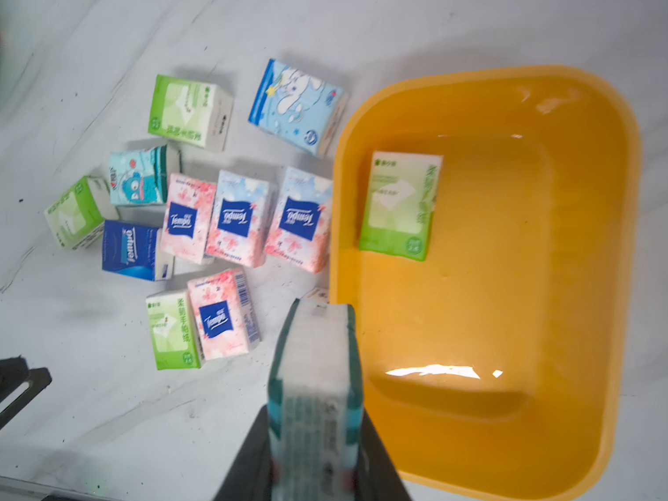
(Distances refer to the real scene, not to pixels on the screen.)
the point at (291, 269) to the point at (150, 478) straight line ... 29.3 cm
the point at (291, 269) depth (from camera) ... 28.2 cm
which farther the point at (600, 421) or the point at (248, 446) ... the point at (600, 421)
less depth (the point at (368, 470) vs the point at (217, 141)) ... the point at (368, 470)
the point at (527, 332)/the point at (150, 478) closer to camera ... the point at (527, 332)
